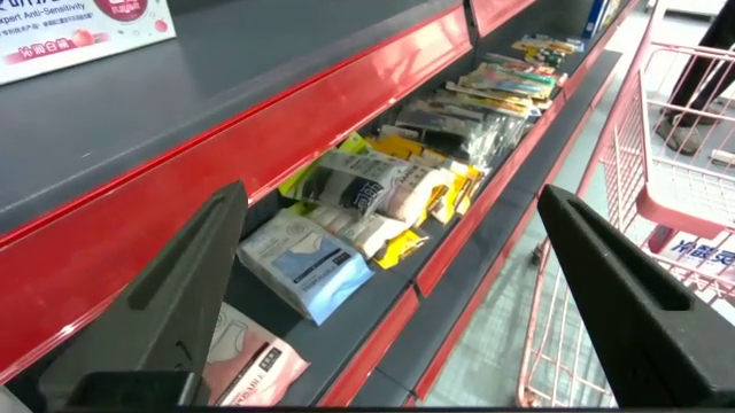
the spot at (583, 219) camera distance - 11.0 cm
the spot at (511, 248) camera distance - 120.5 cm
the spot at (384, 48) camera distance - 24.8 cm
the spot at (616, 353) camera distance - 9.0 cm
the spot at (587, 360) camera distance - 103.0 cm
